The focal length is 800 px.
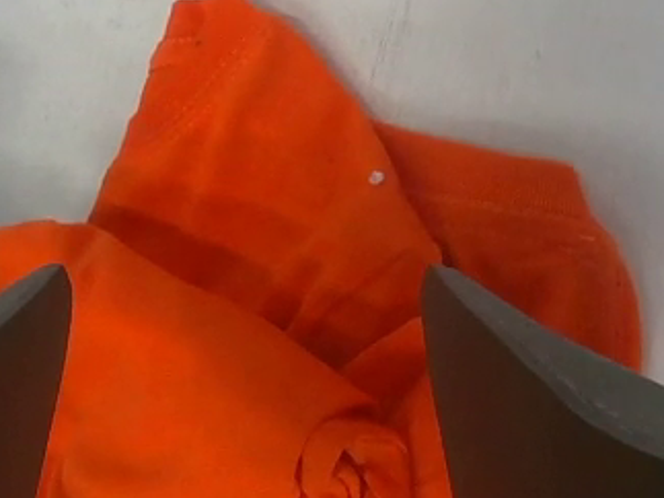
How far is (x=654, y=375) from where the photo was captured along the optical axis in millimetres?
232

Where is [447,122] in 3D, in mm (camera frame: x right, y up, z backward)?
(36, 40, -256)

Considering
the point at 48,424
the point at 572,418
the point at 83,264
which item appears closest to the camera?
the point at 572,418

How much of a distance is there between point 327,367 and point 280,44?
0.107m

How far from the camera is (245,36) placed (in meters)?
0.270

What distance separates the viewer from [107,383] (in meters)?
0.237

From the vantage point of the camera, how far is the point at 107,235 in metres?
0.249

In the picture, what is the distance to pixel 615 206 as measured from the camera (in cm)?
23.5

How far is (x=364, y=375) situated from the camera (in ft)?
0.768

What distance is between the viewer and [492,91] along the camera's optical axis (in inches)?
9.84

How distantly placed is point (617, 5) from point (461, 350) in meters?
0.149

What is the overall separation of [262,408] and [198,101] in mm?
113

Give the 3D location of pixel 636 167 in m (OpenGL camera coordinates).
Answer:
(0.084, 0.023, -0.232)

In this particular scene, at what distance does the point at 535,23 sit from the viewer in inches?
9.58

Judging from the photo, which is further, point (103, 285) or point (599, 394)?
point (103, 285)

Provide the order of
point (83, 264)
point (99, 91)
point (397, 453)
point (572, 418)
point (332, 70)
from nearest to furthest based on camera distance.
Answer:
point (572, 418)
point (397, 453)
point (83, 264)
point (332, 70)
point (99, 91)

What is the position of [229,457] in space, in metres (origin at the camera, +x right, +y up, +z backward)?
(-0.029, -0.058, -0.224)

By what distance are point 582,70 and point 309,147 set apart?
0.280ft

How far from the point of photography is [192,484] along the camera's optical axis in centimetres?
23.0

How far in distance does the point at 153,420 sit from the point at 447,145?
0.119 m

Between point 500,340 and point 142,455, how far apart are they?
0.155 metres

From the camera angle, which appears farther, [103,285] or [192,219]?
[192,219]

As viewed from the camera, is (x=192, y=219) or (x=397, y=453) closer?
(x=397, y=453)
